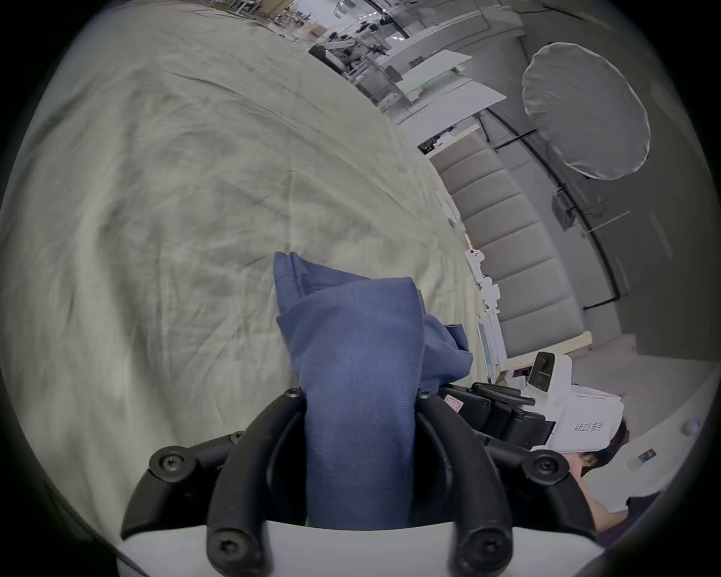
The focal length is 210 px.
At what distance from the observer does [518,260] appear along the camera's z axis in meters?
0.697

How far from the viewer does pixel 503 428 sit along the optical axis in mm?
121

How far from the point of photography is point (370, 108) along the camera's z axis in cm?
55.2

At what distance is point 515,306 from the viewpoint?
69.2cm

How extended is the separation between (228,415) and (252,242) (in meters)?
0.087

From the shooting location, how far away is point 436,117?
7.203ft

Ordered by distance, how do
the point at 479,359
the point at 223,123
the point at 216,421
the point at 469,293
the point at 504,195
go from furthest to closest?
the point at 504,195
the point at 469,293
the point at 479,359
the point at 223,123
the point at 216,421

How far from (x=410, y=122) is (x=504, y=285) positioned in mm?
3121

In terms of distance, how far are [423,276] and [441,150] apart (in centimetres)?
111.0

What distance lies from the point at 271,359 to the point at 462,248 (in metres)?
0.680

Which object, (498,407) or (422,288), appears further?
(422,288)

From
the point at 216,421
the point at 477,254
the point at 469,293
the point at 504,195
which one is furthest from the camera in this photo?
the point at 504,195

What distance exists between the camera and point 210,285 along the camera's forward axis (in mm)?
81

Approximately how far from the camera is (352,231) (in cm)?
18.4

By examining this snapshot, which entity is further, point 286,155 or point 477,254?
point 477,254

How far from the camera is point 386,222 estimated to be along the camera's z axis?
25.0 centimetres

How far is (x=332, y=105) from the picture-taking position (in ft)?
0.964

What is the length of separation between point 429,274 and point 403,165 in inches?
13.27

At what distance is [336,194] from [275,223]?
8.7cm

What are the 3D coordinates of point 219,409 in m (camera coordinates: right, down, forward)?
(-0.058, 0.049, 0.065)

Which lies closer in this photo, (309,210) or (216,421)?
(216,421)

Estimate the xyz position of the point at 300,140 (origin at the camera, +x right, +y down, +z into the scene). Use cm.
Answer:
(-6.1, -14.9, 17.5)

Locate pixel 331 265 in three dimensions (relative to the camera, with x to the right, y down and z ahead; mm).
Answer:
(-21, -17, 149)
